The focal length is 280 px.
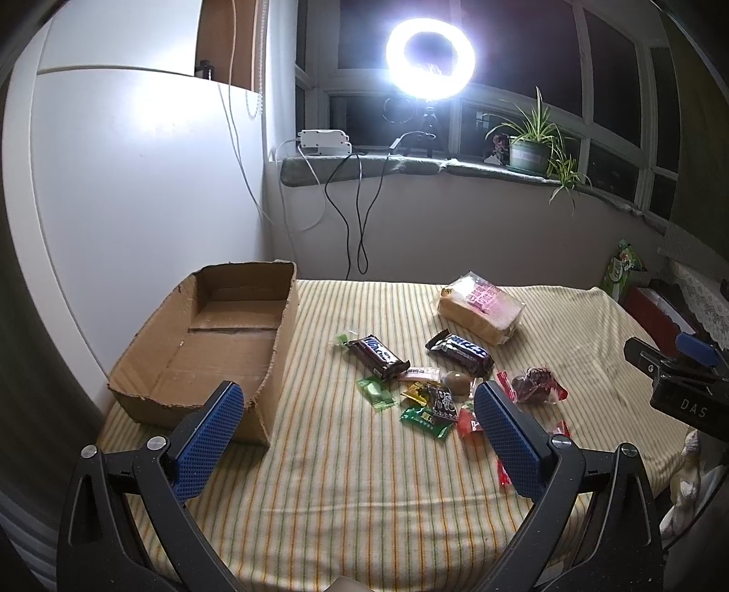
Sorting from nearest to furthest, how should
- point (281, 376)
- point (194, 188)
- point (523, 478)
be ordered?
point (523, 478)
point (281, 376)
point (194, 188)

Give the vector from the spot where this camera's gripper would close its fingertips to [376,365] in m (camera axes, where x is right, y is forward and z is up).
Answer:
(0.018, 0.160, -0.032)

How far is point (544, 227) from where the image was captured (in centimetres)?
69.0

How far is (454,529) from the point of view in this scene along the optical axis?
14.9 centimetres

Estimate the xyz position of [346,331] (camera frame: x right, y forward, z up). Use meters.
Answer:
(-0.016, 0.362, -0.037)

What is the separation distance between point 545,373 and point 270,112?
0.83 m

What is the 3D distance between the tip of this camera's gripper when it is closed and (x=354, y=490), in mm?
125

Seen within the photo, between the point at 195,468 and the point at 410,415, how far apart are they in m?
0.21

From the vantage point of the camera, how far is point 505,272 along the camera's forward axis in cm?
77.1

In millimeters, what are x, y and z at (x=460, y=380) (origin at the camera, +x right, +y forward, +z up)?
(106, 271, -82)

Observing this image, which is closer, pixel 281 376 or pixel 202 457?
pixel 202 457

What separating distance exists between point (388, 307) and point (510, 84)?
1519mm

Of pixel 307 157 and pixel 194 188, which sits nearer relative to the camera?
pixel 194 188

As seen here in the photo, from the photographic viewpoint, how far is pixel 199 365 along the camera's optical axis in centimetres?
28.9

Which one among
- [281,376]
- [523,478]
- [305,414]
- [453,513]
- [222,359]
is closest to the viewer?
[523,478]

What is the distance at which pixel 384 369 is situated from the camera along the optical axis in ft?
0.92

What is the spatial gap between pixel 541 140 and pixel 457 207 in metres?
0.36

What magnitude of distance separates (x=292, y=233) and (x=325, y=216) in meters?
0.11

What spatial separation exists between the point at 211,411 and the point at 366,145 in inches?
59.86

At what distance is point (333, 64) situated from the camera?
3.333 feet

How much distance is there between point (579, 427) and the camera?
0.678 feet

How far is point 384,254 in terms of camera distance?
768mm

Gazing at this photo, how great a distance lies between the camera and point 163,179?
0.30 meters

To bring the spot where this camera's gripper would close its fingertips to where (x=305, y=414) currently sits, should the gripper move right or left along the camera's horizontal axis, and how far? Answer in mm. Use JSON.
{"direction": "left", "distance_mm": 50}

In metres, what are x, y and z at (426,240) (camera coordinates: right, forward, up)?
(0.183, 0.739, 0.170)

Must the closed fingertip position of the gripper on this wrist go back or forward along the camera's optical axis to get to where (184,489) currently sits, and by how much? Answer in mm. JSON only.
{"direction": "back", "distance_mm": 76}

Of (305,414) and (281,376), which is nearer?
(305,414)
